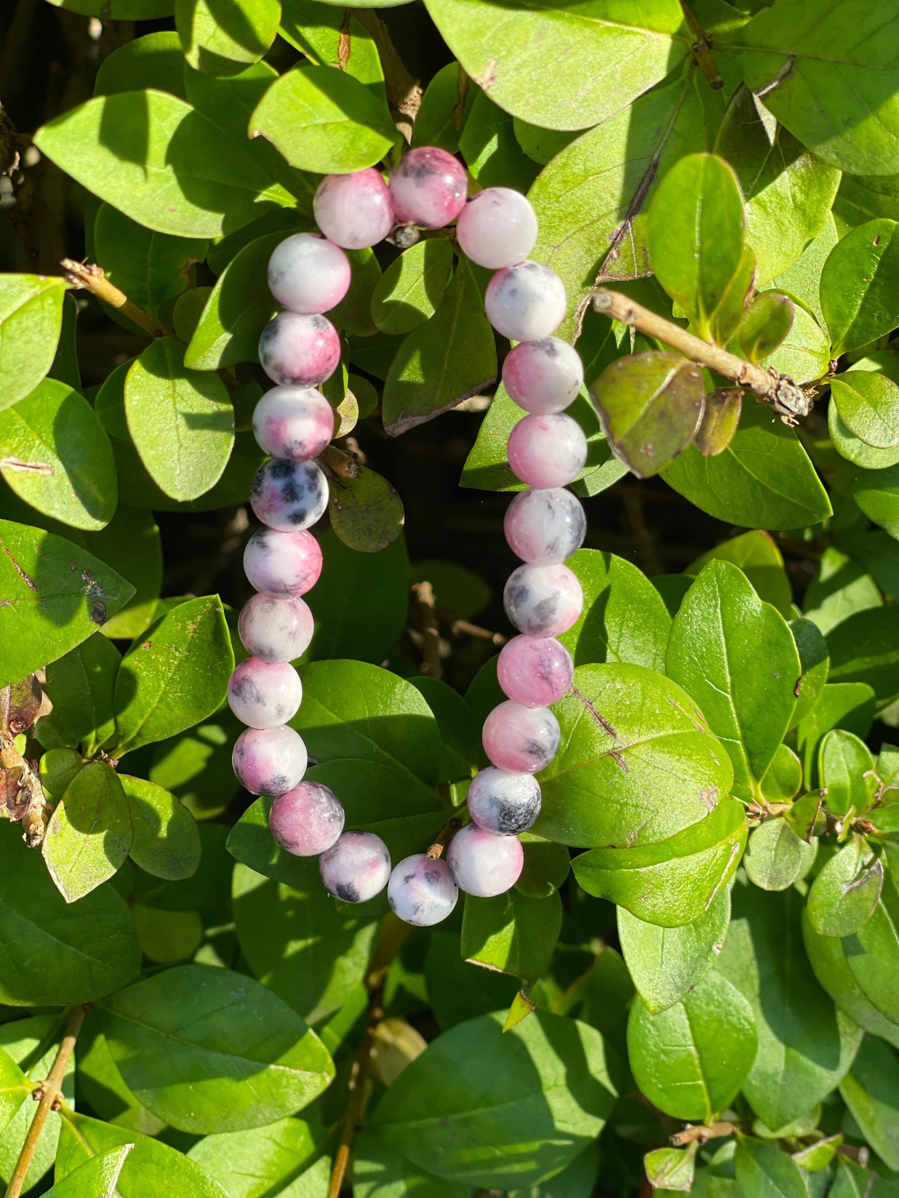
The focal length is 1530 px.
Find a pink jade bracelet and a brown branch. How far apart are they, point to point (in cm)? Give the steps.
Pink jade bracelet: at (306, 501), depth ≈ 15.7 cm
Brown branch: at (710, 355), depth ≈ 15.0 cm
Gap in the image plane ≈ 4.3 cm
Depth gap = 15.7 - 15.0 = 0.7 cm
Distance = sqrt(gap in the image plane^2 + depth gap^2) = sqrt(4.3^2 + 0.7^2) = 4.4 cm
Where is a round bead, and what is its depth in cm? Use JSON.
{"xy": [308, 273], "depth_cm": 14.9}
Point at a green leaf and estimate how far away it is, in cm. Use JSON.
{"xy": [162, 164], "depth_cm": 14.9}
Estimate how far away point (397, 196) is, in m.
0.150
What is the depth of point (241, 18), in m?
0.147
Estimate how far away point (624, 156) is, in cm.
15.6
